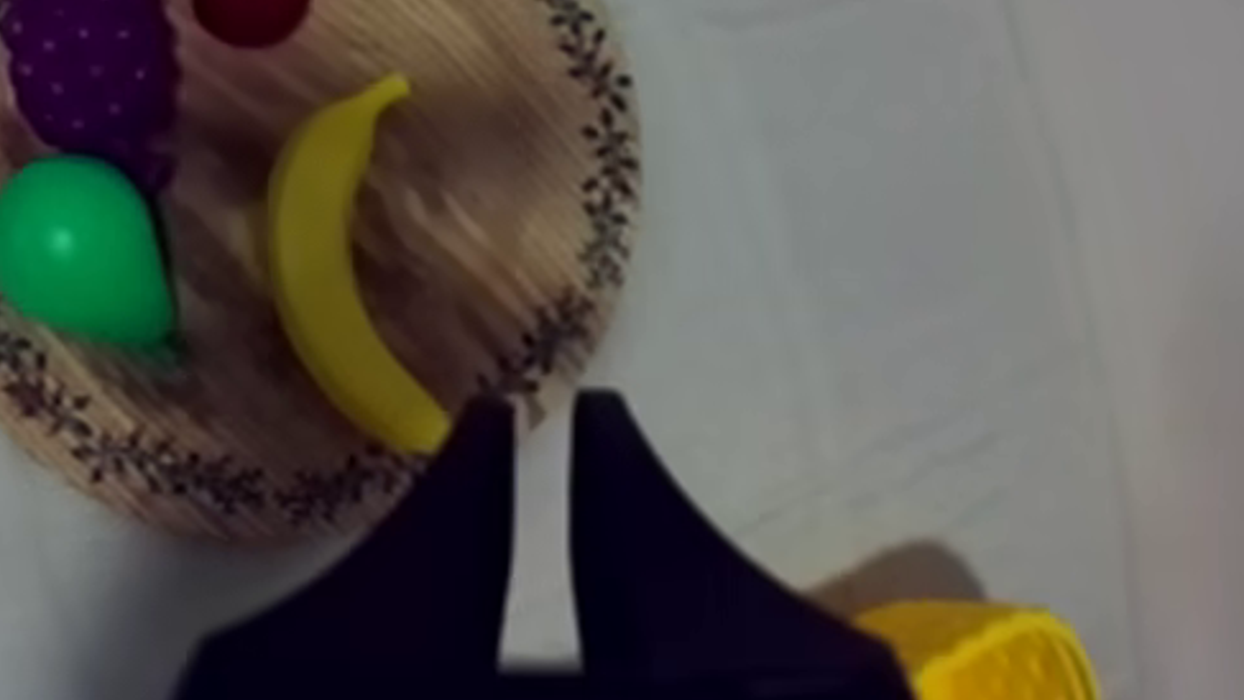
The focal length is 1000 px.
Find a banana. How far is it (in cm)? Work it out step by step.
Pixel: (371, 389)
Edges: (324, 108), (364, 431)
Span in pixels = √((364 - 324)² + (431 - 108)²) = 325 px
Real span ≈ 12.1 cm
Depth = focal length · real span / span in pixels = 1000 · 12.1 / 325 = 37.2 cm
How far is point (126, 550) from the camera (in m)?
0.348
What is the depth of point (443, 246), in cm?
39.8
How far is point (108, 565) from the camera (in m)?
0.345
